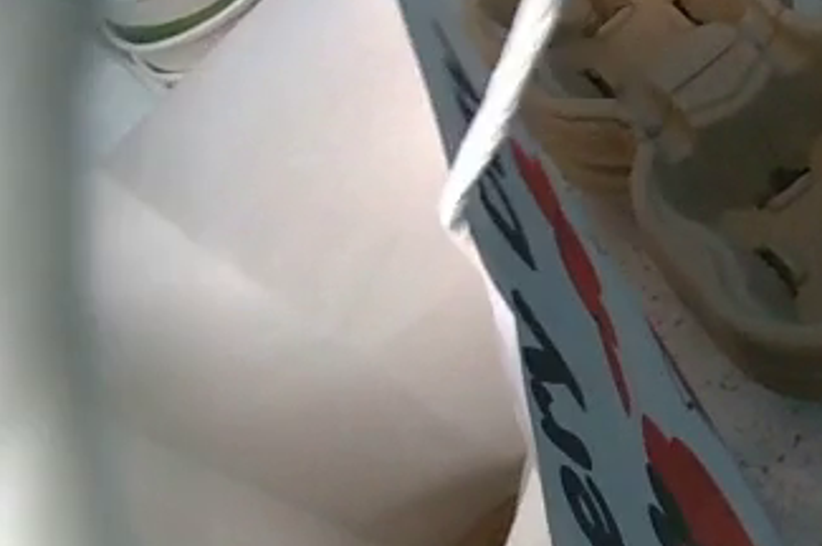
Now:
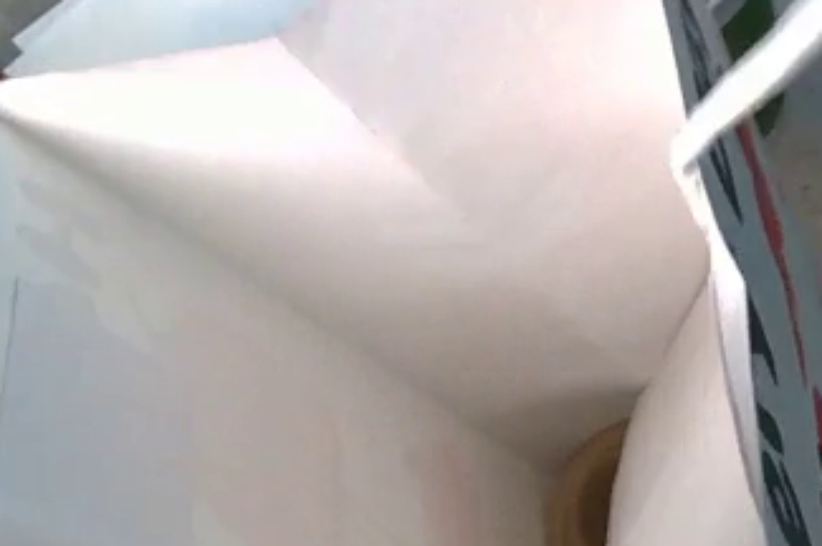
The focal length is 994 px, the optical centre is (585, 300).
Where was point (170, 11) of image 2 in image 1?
out of view
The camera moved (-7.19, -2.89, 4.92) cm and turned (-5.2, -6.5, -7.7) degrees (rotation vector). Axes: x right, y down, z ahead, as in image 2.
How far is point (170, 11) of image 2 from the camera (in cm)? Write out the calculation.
In image 1: out of view, so can't triangulate
Estimated depth ≈ 51.9 cm
